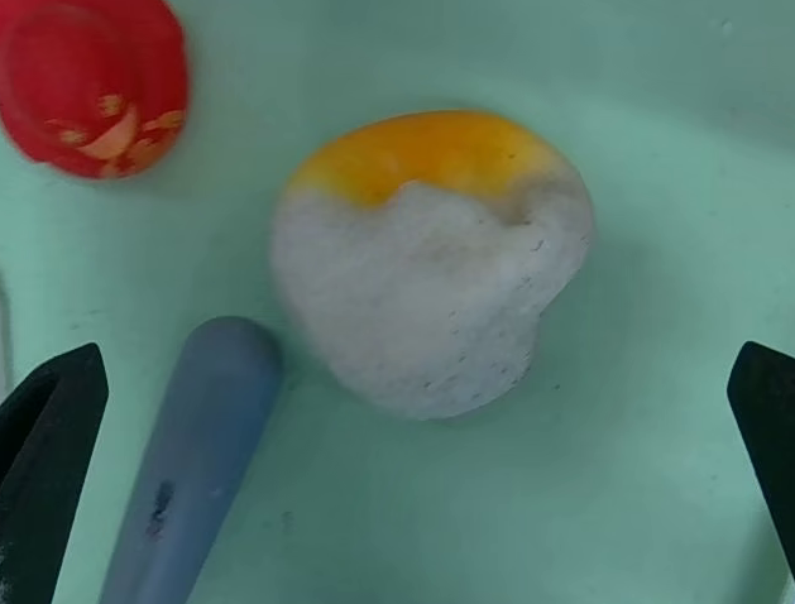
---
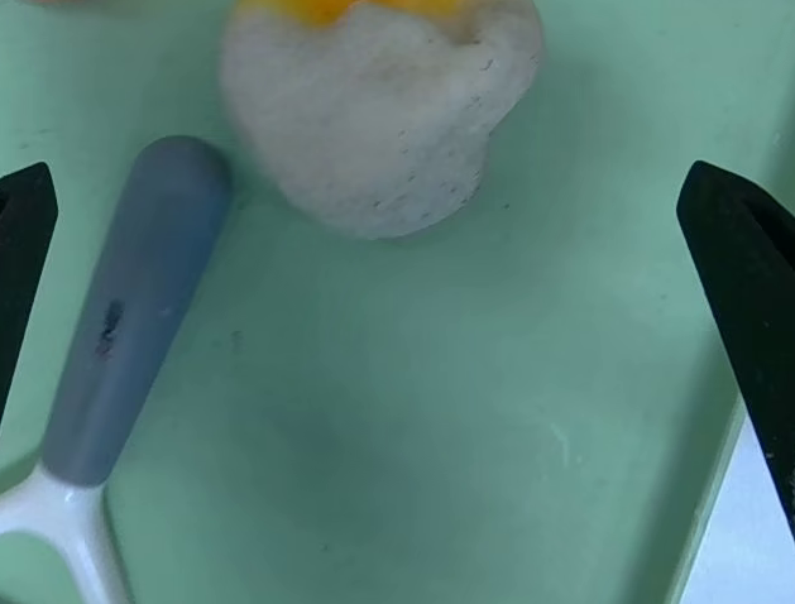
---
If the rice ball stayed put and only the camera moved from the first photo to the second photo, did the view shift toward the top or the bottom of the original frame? the bottom
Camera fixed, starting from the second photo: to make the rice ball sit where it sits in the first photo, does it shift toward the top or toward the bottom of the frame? toward the bottom
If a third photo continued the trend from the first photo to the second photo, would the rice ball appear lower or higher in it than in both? higher
